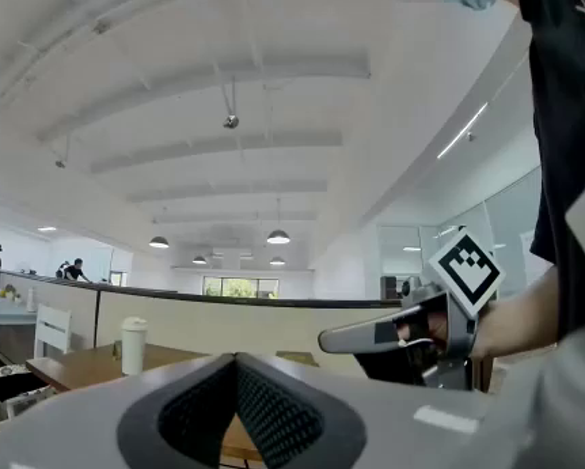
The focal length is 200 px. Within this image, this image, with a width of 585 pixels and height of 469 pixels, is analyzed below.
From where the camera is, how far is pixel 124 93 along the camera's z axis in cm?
194.6

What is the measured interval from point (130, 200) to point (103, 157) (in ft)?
5.553

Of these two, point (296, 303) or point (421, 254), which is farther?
point (421, 254)

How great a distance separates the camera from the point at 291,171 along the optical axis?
4.339m

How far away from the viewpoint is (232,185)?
4.678 meters

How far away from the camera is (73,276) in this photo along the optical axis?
116.19 inches

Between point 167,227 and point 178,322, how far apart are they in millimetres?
5867

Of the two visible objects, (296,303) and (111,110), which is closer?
(296,303)

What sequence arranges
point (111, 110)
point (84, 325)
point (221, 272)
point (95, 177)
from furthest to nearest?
point (221, 272) → point (95, 177) → point (111, 110) → point (84, 325)

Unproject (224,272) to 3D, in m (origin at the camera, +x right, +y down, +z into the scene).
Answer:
(-1.994, 1.130, 5.787)

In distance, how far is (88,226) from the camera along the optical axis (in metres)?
3.164

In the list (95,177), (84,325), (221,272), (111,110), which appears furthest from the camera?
(221,272)

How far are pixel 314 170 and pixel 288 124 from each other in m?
1.282

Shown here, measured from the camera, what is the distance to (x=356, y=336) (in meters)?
0.164

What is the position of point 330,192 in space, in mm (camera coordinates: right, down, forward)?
(877, -960, 4811)

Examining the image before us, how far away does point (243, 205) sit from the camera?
5.291 metres

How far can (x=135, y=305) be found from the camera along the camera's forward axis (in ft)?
2.833

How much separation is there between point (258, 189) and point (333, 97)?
262.8cm

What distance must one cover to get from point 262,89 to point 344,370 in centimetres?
307.6

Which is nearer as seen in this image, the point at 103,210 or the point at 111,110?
the point at 111,110

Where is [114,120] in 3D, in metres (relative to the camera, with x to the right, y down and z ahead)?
(-2.637, -1.929, 2.269)

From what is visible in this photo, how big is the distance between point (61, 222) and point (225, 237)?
14.447 ft

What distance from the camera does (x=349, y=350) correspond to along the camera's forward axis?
0.161m
